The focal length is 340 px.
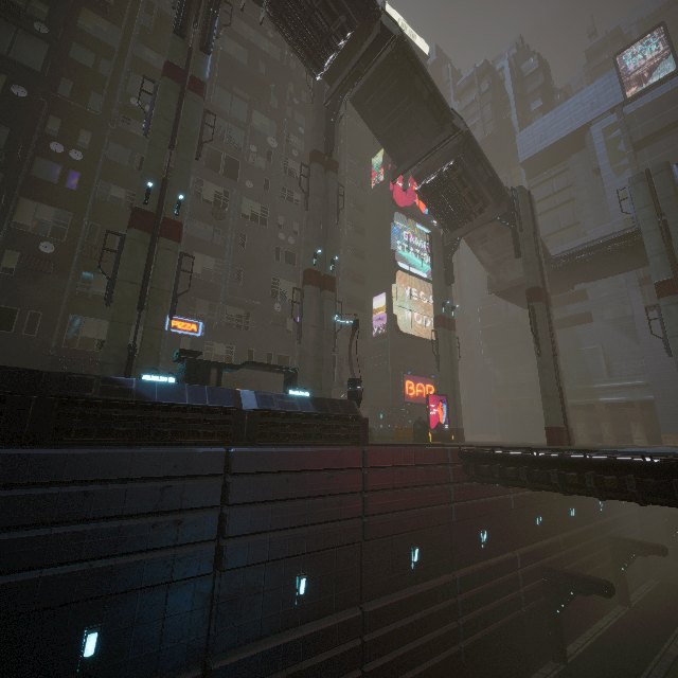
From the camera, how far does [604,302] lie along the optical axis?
3819 cm

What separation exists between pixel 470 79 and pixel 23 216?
262 ft

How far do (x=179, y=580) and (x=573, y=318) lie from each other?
46.3 metres

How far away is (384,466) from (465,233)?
69.3 feet

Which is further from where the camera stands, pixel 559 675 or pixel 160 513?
pixel 559 675

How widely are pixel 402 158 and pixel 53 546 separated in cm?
2799

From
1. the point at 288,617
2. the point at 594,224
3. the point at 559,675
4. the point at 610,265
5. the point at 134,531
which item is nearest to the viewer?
the point at 134,531

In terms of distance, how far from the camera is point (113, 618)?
8.94 metres

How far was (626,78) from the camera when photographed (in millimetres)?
39875

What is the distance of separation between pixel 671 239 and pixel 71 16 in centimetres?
4142

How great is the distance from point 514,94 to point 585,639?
7967 centimetres

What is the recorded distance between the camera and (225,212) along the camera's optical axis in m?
25.7

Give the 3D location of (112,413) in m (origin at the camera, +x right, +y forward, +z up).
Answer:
(-6.76, 10.12, -2.23)

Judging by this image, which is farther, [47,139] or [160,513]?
[47,139]

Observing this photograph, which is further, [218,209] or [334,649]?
[218,209]

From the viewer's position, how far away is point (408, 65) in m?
21.2

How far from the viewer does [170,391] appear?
11516mm

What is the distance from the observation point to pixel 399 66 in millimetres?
21406

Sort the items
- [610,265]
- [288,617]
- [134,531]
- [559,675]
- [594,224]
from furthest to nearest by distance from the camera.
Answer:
[594,224] → [610,265] → [559,675] → [288,617] → [134,531]

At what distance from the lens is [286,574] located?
11.9 m

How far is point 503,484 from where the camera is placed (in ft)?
55.5

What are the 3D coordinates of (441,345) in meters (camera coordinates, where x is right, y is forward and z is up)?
(8.24, 27.31, -0.55)

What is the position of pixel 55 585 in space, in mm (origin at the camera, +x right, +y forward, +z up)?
(-6910, 8266, -6005)
